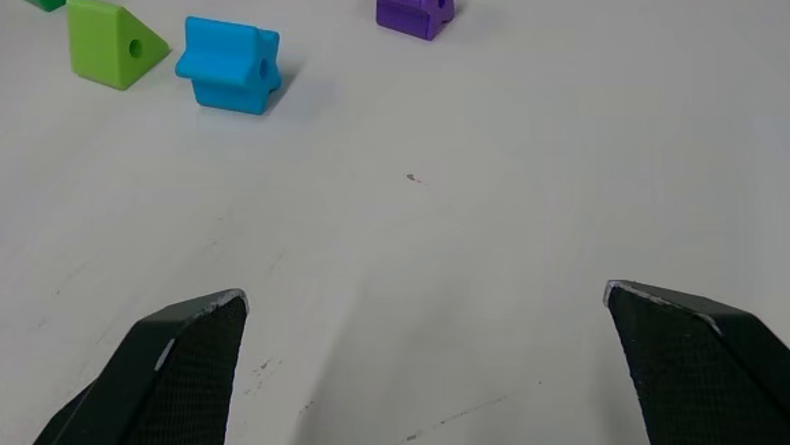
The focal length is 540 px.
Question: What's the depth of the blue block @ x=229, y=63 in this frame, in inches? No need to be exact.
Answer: Maybe 8 in.

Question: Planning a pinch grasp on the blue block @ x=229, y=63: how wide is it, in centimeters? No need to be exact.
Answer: Roughly 4 cm.

